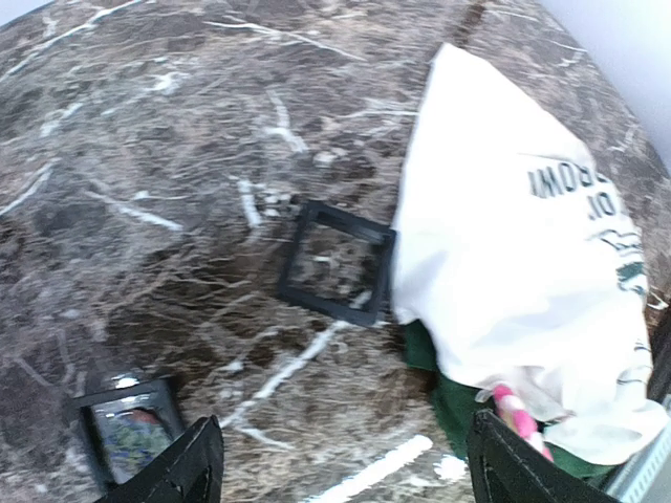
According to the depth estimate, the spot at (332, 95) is twelve inches from the camera.
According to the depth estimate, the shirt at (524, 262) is ten inches from the camera.
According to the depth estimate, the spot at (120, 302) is eight inches from the camera.
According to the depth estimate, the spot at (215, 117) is eleven inches from the camera.
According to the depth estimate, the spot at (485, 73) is thirteen inches from the camera.
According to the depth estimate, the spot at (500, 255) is ten inches from the camera.
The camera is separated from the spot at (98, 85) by ten inches.
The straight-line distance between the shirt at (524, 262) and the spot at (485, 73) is nine inches.
